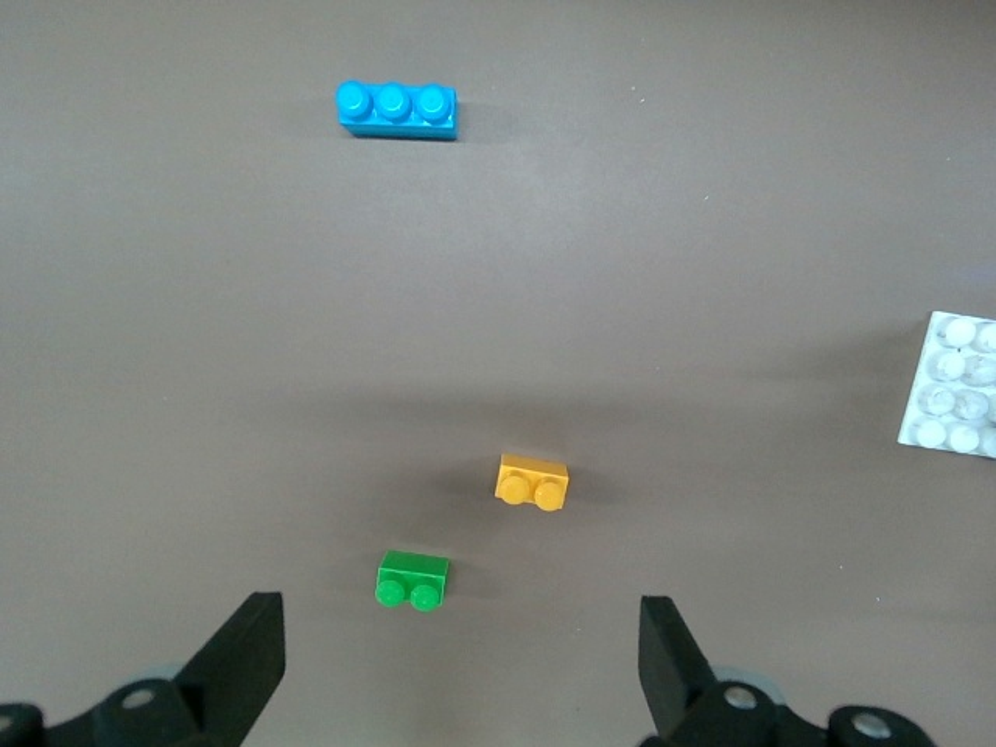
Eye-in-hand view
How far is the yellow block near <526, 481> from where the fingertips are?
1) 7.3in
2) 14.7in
2
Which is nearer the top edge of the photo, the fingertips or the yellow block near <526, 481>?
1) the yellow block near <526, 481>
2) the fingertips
1
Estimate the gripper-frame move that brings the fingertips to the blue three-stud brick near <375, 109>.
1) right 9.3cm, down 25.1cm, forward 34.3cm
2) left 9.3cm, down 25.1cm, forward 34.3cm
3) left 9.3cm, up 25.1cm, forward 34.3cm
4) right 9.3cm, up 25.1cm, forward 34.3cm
3
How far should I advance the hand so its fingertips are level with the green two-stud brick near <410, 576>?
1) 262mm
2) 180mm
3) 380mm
3
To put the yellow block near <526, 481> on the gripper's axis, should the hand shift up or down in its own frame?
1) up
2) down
2
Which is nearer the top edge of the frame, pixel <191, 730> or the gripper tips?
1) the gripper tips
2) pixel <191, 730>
1
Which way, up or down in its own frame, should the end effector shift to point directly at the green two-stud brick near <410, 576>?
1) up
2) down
2
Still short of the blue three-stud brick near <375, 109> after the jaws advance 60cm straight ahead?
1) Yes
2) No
2
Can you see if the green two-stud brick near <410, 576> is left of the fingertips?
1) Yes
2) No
1
